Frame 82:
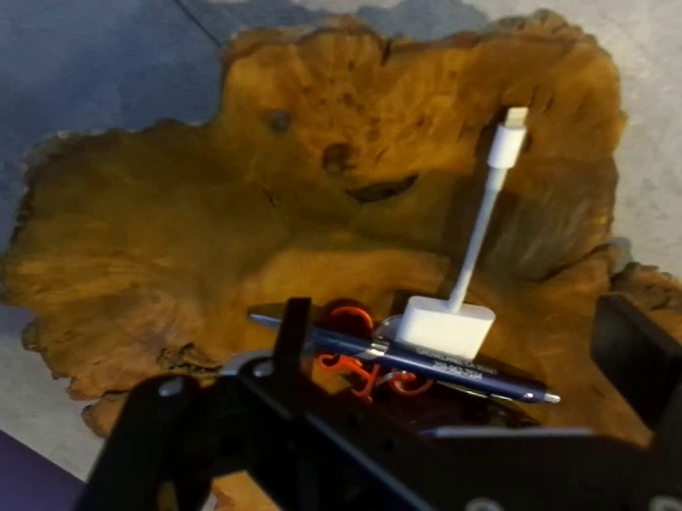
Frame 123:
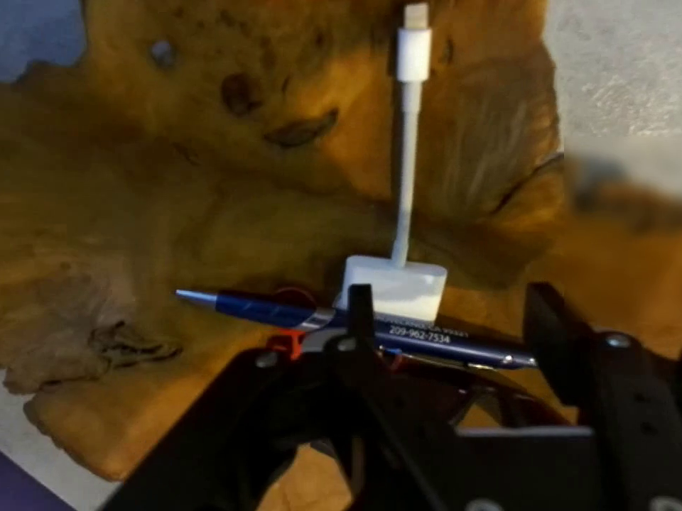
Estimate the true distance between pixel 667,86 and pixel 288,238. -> Estimated: 14.6 centimeters.
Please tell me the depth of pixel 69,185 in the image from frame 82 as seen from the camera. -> Maybe 17.3 centimeters.
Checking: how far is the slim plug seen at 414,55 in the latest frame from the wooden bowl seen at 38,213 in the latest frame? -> Somewhere around 13.3 centimeters.
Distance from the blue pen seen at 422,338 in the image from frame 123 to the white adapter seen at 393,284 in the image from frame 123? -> The distance is about 2.1 centimeters.
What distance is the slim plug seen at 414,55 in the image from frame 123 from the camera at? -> Somewhere near 14.6 centimeters.
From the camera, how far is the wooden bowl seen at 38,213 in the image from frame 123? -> The depth is 17.8 centimeters.
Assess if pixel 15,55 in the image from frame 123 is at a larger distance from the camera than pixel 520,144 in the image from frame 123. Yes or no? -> Yes.
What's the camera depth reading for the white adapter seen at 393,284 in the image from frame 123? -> It's roughly 18.0 centimeters from the lens.
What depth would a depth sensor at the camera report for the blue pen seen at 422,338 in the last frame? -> I'd say 17.7 centimeters.
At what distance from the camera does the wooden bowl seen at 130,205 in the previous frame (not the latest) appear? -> Around 18.3 centimeters.
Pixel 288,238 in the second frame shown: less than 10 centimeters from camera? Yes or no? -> No.
